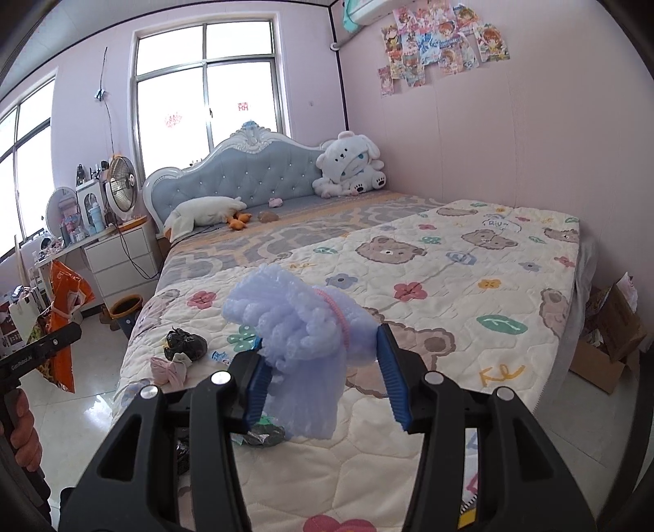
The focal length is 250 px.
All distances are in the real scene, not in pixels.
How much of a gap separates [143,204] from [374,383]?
2.223m

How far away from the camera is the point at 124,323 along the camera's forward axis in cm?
118.2

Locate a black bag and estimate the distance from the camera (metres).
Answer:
(186,344), 0.373 metres

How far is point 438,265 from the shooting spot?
673 mm

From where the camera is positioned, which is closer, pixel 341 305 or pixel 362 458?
pixel 341 305

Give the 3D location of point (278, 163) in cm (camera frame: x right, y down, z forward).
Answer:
(-45.0, -91.9, 209.8)

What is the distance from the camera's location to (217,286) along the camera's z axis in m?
0.668

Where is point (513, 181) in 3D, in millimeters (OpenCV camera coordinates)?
(1114, -506, 1150)

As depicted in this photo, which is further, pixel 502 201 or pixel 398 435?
pixel 502 201

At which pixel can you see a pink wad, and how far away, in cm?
(170,368), 33.1 cm

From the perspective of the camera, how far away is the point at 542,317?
375mm

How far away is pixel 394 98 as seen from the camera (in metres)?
1.731

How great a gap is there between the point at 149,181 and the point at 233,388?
2259 mm

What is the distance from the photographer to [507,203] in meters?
1.238

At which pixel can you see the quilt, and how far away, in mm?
(450,287), 561 mm

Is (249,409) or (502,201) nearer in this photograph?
(249,409)

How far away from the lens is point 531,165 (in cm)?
99.9

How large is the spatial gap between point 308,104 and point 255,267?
7.031 feet

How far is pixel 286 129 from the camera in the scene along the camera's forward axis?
2.219 meters

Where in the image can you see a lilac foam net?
[294, 319]

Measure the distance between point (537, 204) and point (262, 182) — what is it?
2096mm
